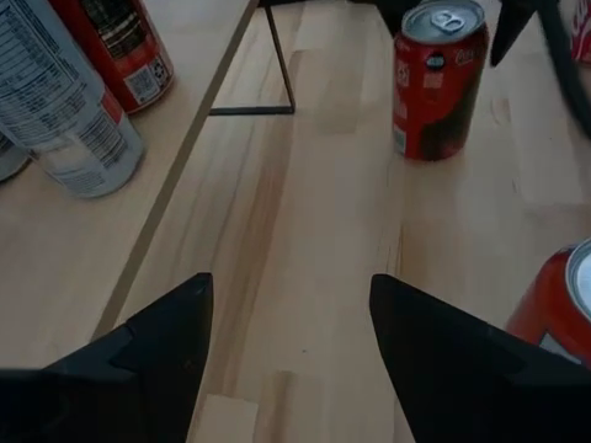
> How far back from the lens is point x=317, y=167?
Looks like 0.401 metres.
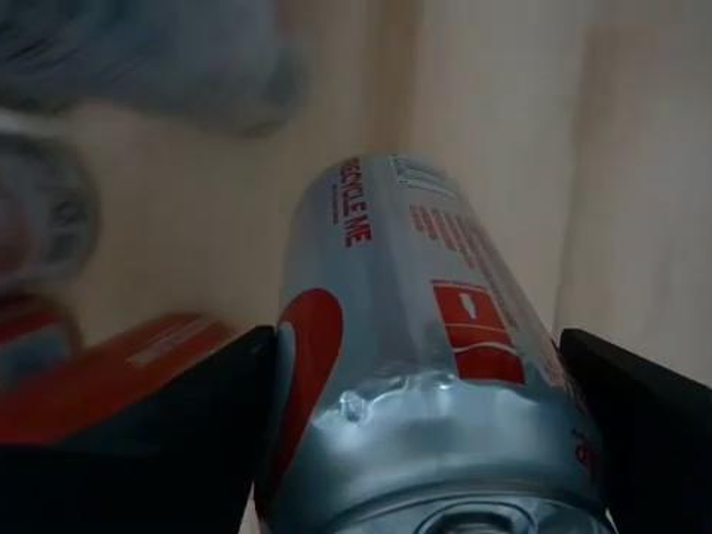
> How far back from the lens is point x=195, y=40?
Looks like 0.110 metres.
